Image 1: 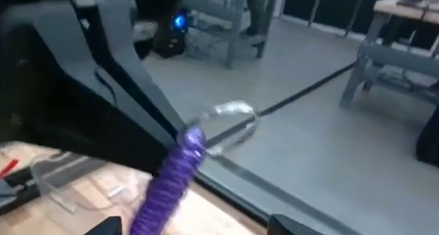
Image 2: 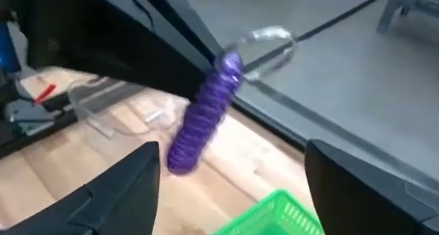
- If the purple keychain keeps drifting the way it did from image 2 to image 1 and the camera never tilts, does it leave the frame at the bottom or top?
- Bottom.
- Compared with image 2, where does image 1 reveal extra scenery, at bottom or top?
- Top.
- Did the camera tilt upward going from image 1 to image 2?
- No.
